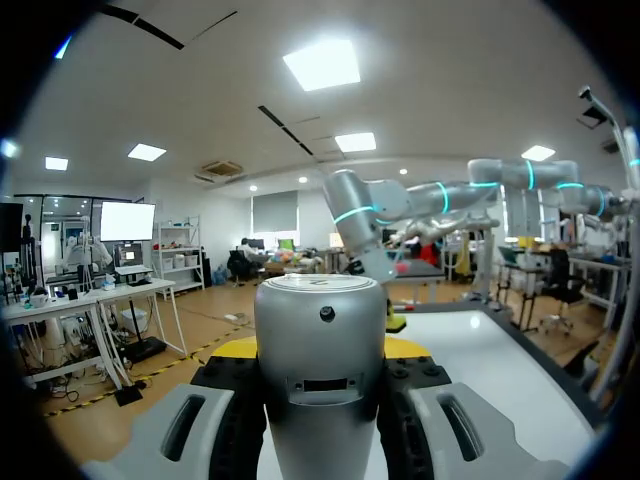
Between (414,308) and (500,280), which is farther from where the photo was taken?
(500,280)

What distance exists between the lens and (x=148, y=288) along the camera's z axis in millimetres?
1222

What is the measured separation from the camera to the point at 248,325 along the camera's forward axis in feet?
8.061

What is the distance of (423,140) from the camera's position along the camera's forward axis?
2939mm

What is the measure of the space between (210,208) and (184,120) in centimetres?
333.4

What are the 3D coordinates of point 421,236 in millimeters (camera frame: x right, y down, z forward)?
(830, -95, 1689)

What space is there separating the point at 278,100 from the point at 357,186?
2.196 m

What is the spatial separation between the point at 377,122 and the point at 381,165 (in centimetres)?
153.4

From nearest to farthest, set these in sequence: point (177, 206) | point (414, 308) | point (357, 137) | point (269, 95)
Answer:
point (414, 308), point (269, 95), point (357, 137), point (177, 206)

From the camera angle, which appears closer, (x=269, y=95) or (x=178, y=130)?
(x=269, y=95)

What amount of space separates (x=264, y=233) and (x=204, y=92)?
430.8 centimetres

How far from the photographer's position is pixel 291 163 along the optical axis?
407.9 centimetres

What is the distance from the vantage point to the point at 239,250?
17.581 ft

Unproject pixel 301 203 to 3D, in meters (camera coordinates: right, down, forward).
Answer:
(-0.608, -1.142, 5.397)

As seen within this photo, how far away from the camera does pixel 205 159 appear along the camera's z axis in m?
3.211

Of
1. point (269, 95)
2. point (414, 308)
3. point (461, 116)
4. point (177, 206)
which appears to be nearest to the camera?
point (414, 308)

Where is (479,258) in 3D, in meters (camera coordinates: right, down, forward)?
(1.776, 0.127, 1.965)

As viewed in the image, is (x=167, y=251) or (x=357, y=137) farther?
(x=167, y=251)

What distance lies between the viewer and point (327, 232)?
5288 millimetres

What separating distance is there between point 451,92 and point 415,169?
101.70 inches

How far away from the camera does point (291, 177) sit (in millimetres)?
4593

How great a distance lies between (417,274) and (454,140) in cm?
271.7

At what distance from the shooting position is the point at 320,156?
3.815 m
